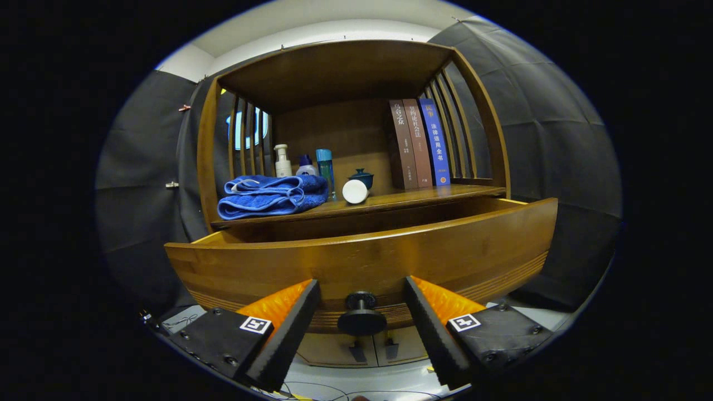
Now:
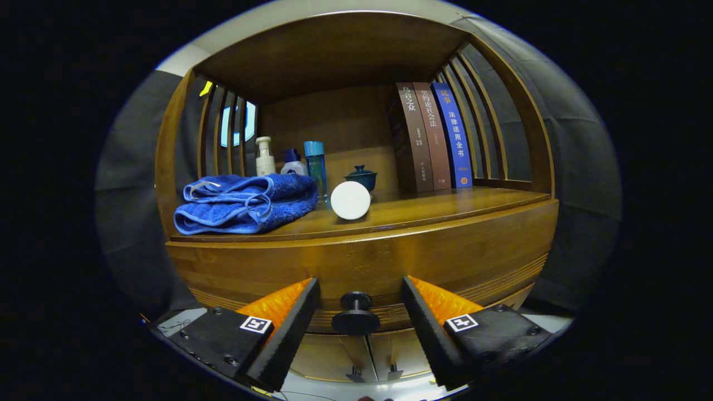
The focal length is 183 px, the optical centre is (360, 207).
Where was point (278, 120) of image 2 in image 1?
[289, 129]
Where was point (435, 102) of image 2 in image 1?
[420, 116]
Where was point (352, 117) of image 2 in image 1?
[353, 128]
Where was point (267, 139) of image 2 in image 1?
[285, 146]
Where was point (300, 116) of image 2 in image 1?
[309, 126]
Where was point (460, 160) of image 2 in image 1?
[440, 163]
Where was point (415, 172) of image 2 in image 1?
[403, 174]
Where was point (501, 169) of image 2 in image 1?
[471, 169]
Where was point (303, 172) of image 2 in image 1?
[315, 174]
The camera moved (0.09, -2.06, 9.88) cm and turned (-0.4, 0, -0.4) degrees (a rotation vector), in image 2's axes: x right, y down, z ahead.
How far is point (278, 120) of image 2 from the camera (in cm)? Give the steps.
Match in image 1: (289, 129)
Lens distortion: too large to triangulate
Depth ≈ 43.4 cm
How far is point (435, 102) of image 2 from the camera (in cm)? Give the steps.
Match in image 1: (420, 116)
Lens distortion: too large to triangulate
Depth ≈ 28.5 cm
